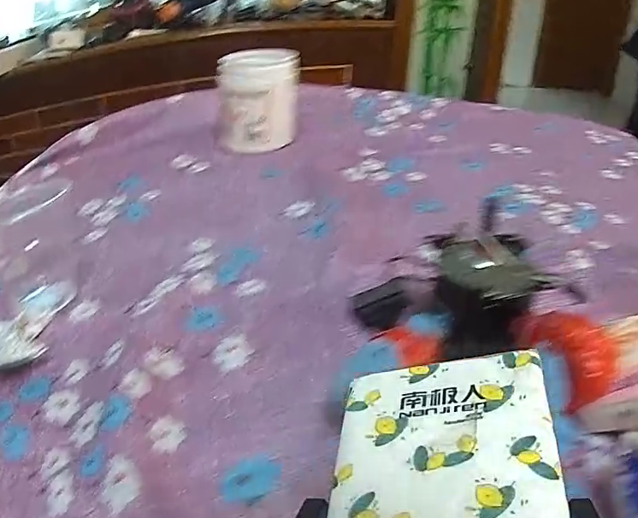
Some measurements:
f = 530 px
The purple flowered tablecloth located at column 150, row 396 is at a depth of 26.3 centimeters.
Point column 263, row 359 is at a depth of 29.1 centimeters.
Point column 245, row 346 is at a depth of 30.1 centimeters.
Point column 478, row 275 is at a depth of 26.2 centimeters.
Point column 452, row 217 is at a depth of 44.2 centimeters.
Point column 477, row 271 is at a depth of 26.6 centimeters.
